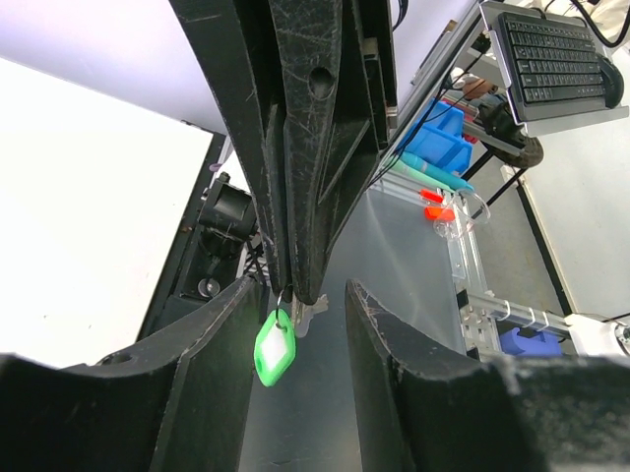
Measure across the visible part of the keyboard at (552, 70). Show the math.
Physical size ≈ 14.4 cm
Edges: (542, 20), (561, 115)
Size in pixels = √((561 − 542)² + (115 − 20)²) = 97 px
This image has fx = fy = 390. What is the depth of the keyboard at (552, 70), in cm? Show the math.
Distance from the camera = focal length × physical size ÷ size in pixels = 390 × 14.4 ÷ 97 = 57.9 cm
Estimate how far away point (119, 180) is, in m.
0.605
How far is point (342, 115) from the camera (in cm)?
15.8
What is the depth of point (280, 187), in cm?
14.0
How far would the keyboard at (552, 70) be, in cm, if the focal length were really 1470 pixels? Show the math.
Distance from the camera = focal length × physical size ÷ size in pixels = 1470 × 14.4 ÷ 97 = 218.2 cm
